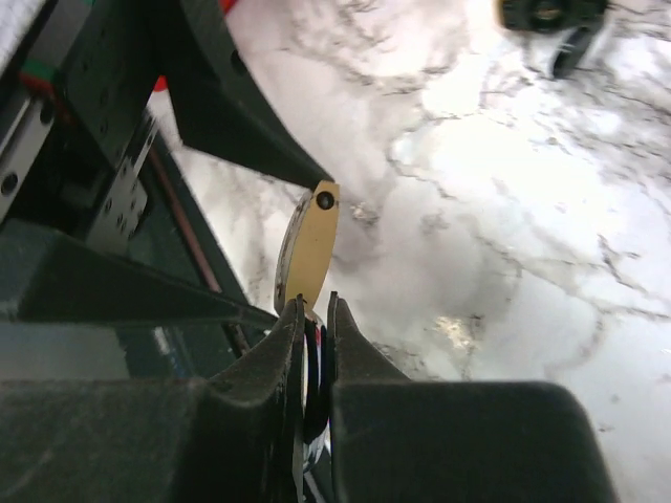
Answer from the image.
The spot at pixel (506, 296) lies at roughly 0.210 meters from the camera.
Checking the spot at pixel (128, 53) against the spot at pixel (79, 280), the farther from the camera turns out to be the spot at pixel (128, 53).
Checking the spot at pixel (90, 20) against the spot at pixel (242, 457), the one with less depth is the spot at pixel (242, 457).
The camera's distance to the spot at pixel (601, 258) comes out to 0.189 meters.
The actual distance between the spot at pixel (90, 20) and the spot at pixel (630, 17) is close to 0.228 meters.
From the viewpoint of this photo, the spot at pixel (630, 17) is 0.194 meters away.
